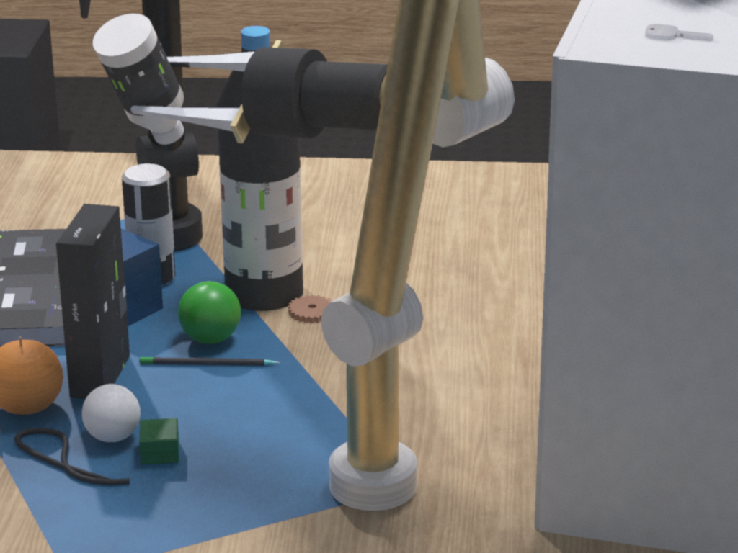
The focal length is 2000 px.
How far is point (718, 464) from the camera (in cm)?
175.0
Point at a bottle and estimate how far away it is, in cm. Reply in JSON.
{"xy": [140, 72], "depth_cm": 186.6}
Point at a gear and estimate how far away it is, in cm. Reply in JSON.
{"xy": [308, 308], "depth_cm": 219.5}
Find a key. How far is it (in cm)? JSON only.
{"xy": [672, 32], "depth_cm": 165.6}
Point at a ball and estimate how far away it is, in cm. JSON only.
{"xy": [209, 312], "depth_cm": 210.0}
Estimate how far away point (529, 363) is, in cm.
210.1
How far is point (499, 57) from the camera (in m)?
4.655
